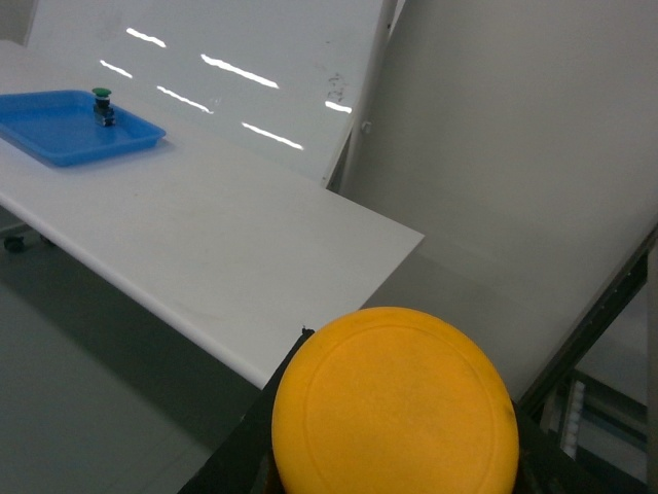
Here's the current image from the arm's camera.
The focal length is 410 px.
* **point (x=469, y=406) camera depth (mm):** 67
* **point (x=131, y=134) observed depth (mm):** 930
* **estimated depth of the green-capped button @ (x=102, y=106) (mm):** 911
